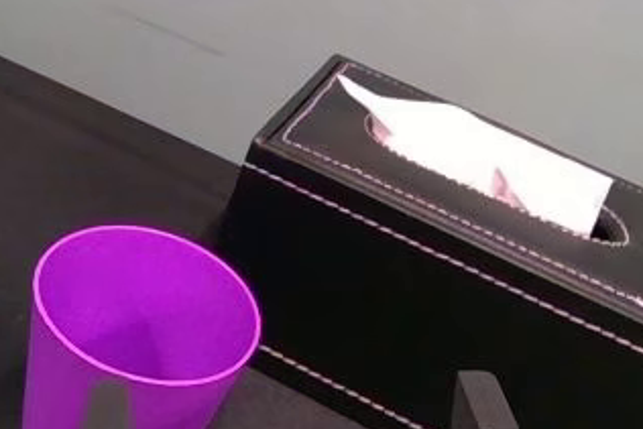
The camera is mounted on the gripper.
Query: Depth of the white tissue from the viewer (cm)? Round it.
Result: 33 cm
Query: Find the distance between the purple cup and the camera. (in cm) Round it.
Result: 26 cm
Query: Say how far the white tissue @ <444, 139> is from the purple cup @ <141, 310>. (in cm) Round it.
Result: 15 cm
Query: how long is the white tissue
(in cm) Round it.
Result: 10 cm
